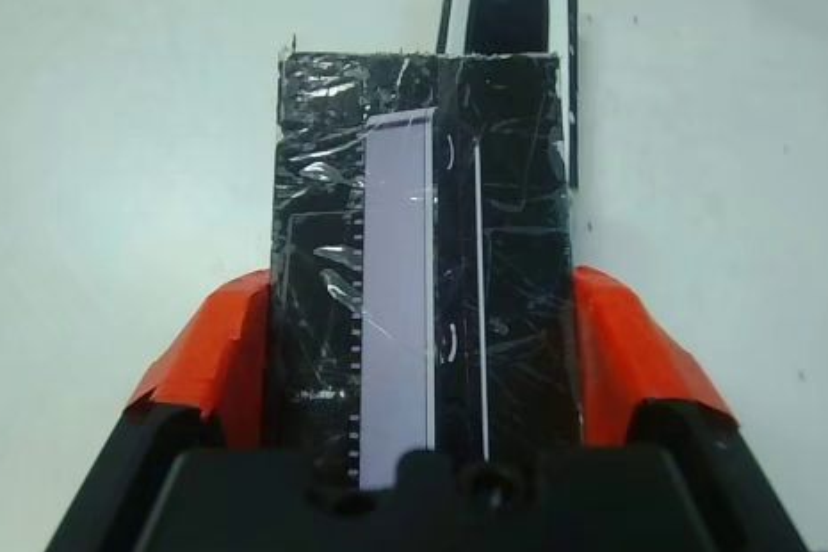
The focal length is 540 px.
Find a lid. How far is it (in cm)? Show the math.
Location: (419, 269)
Edges: (273, 269), (570, 269)
Span in pixels = 570 - 273 = 297 px
Real span ≈ 6.3 cm
Depth = focal length * real span / span in pixels = 540 * 6.3 / 297 = 11.5 cm
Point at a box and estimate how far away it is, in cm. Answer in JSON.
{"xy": [510, 11], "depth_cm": 18.8}
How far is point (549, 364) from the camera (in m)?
0.11
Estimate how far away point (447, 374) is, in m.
0.11
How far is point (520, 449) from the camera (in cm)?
10.2
